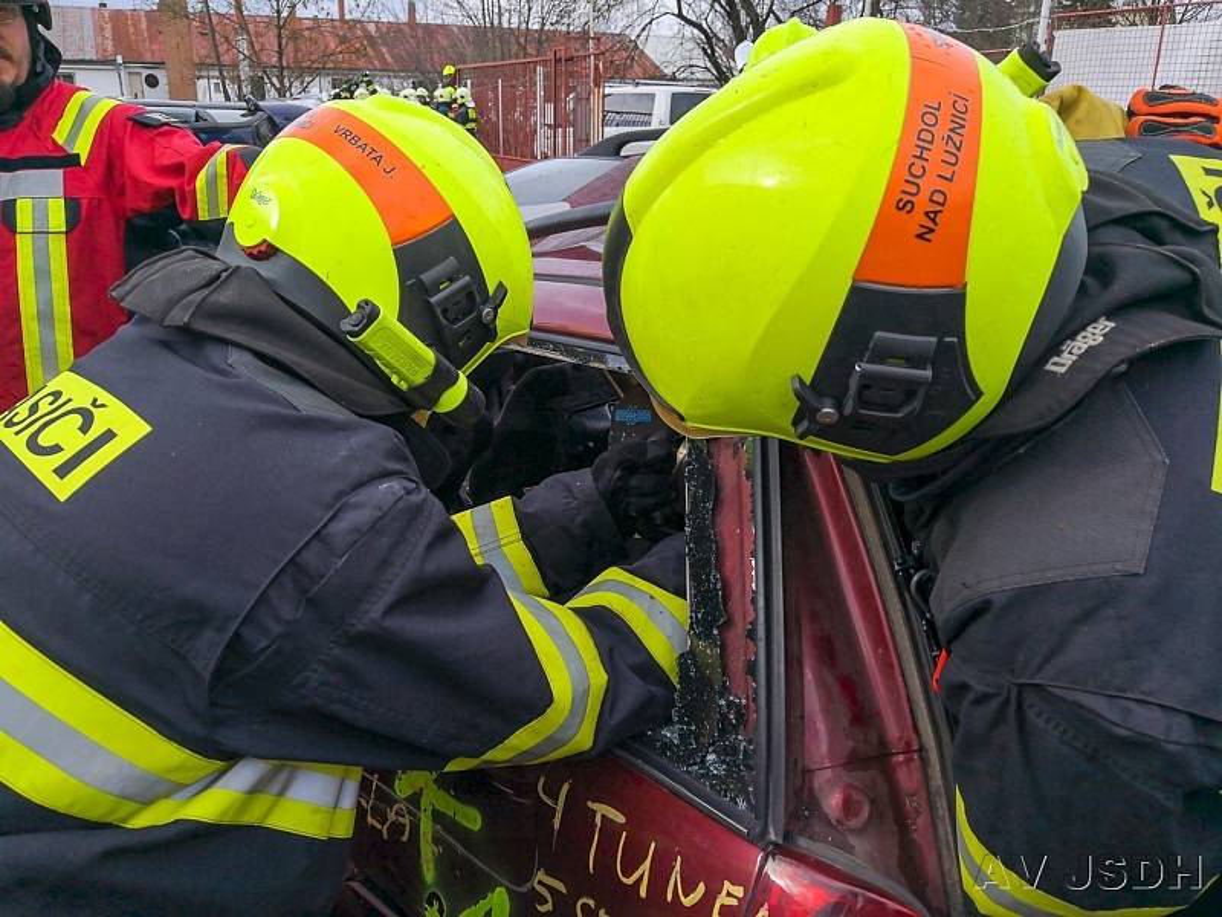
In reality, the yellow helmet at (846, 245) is 263mm wide.
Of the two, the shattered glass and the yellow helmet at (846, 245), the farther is the shattered glass.
